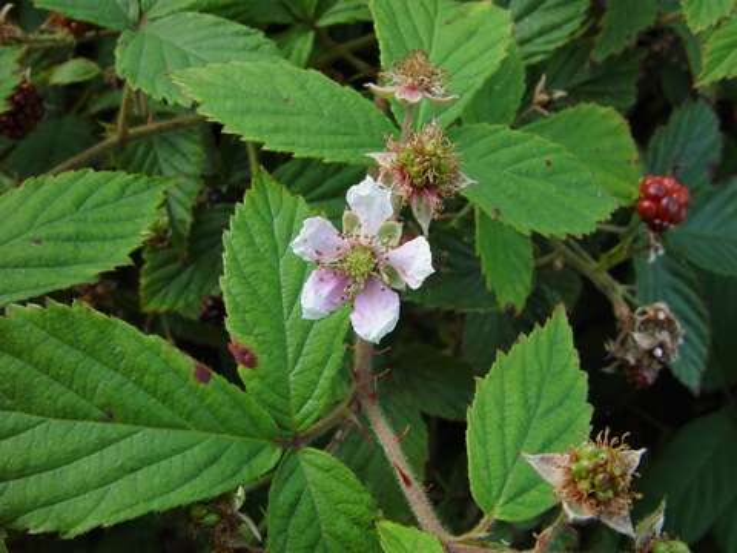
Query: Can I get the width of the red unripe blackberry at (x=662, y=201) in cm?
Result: 1.1
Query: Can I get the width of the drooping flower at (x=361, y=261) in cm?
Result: 2.7
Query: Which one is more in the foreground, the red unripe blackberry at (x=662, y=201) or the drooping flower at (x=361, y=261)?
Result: drooping flower
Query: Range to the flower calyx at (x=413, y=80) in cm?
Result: 25.0
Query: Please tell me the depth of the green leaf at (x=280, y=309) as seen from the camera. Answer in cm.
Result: 24.0
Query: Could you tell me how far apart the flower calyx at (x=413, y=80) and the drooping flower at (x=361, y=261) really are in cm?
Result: 3.5
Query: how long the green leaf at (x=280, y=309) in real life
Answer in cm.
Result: 4.4
